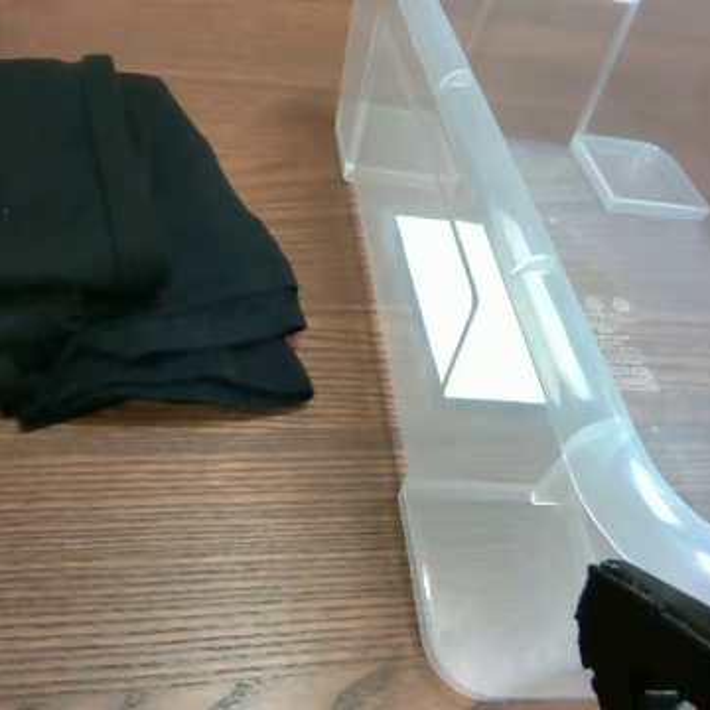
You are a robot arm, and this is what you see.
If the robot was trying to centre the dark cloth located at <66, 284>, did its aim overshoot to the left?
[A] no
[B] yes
A

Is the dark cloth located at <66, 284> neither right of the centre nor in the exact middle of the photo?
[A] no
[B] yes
B

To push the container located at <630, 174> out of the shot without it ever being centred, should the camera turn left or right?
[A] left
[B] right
A

